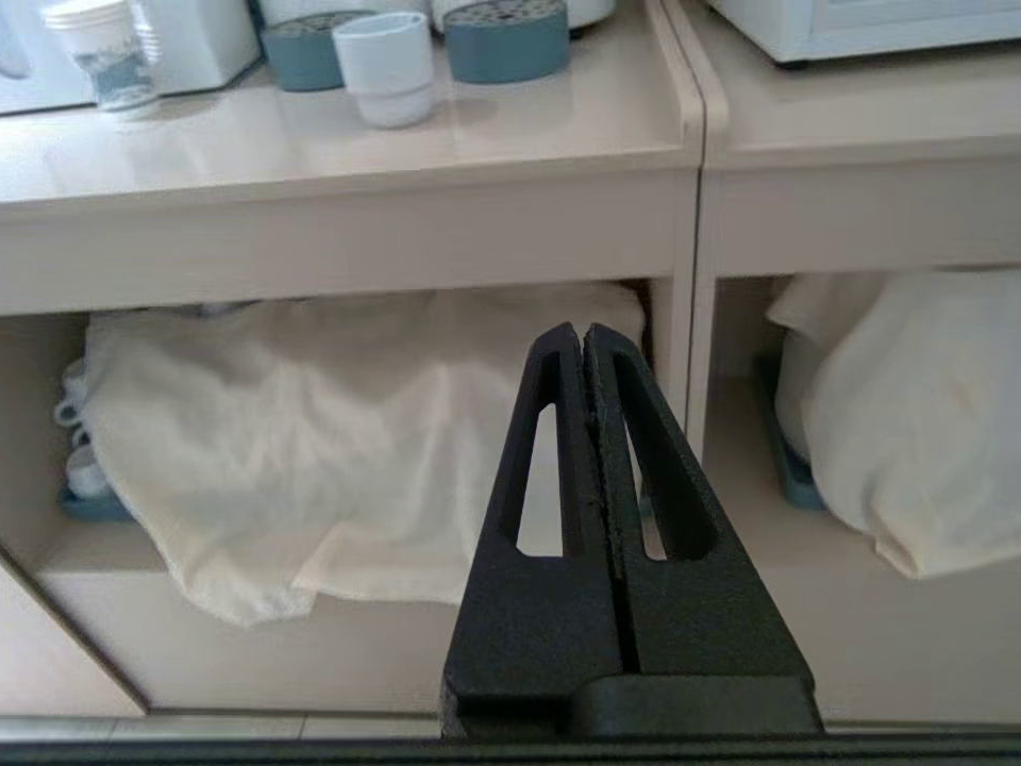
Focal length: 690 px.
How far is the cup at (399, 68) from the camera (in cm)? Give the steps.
Actual size ≈ 7.1 cm
Edge pixels: (342, 77), (432, 64)
Size in pixels = √((432 - 342)² + (77 - 64)²) = 91 px
Distance from the camera = focal length × actual size / size in pixels = 690 × 7.1 / 91 = 53.8 cm
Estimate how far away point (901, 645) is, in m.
0.85
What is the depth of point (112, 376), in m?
0.87
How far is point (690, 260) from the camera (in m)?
0.54
